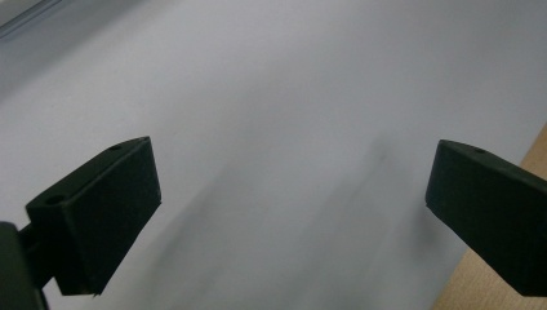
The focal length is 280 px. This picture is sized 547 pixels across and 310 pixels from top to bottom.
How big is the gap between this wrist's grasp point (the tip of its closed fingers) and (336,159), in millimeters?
20

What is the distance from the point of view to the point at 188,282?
4.10 inches

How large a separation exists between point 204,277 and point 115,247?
0.147 ft

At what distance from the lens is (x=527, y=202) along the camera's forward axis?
0.06 metres

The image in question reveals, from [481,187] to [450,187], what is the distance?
0.035 feet

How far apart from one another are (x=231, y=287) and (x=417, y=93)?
11.9 centimetres

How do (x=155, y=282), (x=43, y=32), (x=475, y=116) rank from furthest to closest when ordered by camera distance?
(x=43, y=32)
(x=475, y=116)
(x=155, y=282)

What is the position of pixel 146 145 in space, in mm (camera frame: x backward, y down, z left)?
(-84, -3, 38)

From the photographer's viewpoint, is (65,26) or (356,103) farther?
(65,26)

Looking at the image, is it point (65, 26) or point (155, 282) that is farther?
point (65, 26)

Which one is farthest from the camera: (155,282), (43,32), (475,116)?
(43,32)

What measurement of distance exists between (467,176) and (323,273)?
5.9 cm

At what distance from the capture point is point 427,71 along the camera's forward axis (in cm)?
13.8

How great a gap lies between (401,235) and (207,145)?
0.295ft

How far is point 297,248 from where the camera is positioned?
0.11 meters

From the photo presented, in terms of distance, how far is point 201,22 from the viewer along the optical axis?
159 mm

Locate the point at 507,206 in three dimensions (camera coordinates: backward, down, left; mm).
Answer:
(-65, 12, -55)

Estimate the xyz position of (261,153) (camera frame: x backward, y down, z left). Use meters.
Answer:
(-0.125, -0.001, 0.005)

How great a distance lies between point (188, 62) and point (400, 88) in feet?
0.36

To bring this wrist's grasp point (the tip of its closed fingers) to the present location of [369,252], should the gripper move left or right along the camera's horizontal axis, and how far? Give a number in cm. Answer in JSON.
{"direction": "right", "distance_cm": 2.7}

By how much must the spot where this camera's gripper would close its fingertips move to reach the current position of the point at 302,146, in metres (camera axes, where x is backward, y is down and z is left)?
(-0.013, -0.010, -0.003)

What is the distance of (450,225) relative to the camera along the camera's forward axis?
0.272ft

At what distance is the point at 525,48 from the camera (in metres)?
0.14

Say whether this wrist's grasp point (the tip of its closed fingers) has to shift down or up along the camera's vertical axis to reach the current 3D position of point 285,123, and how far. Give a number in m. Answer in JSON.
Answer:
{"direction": "up", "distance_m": 0.021}

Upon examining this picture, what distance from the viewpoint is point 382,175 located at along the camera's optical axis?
0.12 m

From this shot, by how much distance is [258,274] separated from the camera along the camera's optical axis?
0.342 ft

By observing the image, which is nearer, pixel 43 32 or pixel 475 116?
pixel 475 116
